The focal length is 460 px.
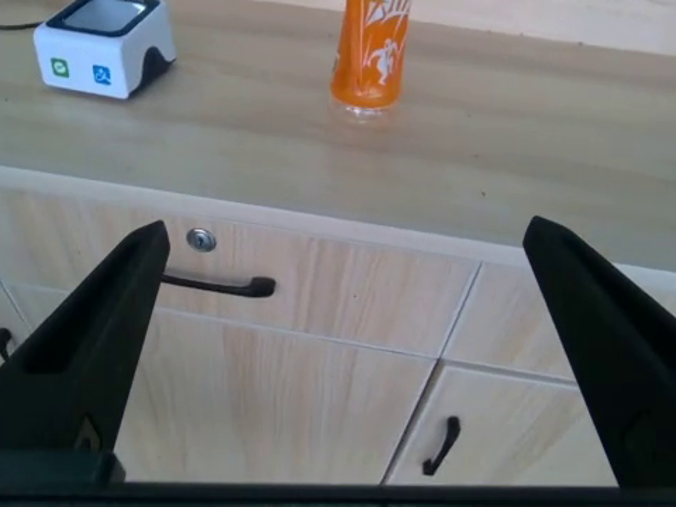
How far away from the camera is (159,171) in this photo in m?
0.36

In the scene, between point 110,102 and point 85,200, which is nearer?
point 85,200

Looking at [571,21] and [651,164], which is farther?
[571,21]

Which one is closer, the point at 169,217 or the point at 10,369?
the point at 10,369

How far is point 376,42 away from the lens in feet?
1.29

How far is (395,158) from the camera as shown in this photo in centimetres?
40.3

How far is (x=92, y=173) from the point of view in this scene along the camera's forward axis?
34.3cm

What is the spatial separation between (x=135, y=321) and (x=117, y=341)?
0.01m

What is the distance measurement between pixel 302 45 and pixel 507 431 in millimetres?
509

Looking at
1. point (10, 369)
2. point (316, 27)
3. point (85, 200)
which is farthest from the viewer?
point (316, 27)

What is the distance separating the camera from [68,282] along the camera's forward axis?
1.370ft

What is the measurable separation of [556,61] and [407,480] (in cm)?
57.8

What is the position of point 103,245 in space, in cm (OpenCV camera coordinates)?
(-19.9, -0.7, 37.8)

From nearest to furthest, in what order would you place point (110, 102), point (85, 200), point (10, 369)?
point (10, 369) → point (85, 200) → point (110, 102)

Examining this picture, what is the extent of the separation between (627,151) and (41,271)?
56.2 centimetres

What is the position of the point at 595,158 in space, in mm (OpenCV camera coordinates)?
(235, -87, 430)

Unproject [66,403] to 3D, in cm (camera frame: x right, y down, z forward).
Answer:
(-4.1, 2.3, 6.7)

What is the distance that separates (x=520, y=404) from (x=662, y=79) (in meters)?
0.44

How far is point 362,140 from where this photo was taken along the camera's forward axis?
0.42 m

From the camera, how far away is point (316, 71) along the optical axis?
0.52m

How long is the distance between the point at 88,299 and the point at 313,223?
254 mm

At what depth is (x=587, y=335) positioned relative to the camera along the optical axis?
3.80 inches

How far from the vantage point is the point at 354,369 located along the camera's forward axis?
1.503ft
